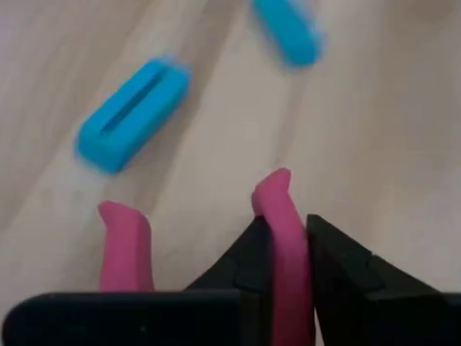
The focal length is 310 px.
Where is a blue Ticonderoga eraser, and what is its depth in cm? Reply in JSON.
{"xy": [133, 114], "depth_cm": 12.8}
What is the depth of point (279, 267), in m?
0.08
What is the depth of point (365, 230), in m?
0.14
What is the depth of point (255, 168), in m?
0.14
